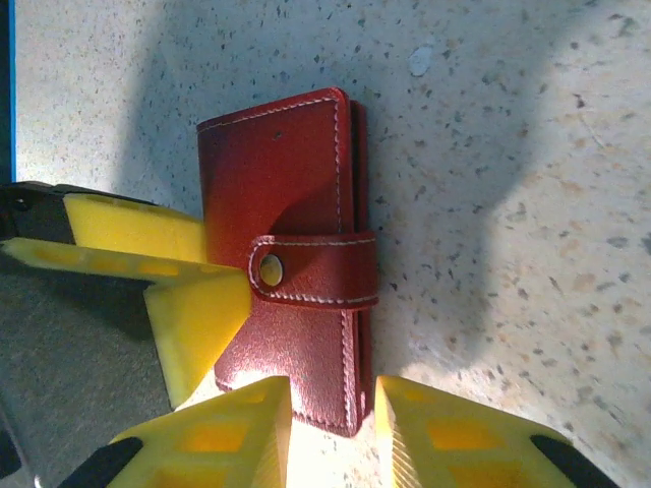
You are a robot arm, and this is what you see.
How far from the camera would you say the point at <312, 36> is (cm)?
Approximately 13.6cm.

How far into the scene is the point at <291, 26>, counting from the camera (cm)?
Approximately 14.2cm.

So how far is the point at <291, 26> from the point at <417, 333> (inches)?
Approximately 4.5in.

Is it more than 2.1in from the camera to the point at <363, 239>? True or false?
True.

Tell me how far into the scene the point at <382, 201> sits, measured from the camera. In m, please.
Approximately 0.123m.

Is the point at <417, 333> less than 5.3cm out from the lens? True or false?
False.

